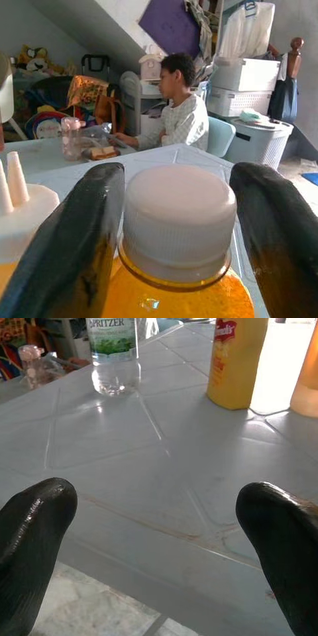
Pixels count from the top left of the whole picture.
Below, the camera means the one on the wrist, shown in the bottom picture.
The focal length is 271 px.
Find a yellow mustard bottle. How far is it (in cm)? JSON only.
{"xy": [235, 360], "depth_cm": 27.6}
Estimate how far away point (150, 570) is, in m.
0.153
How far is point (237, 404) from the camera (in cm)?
29.8
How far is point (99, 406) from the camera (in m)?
0.331
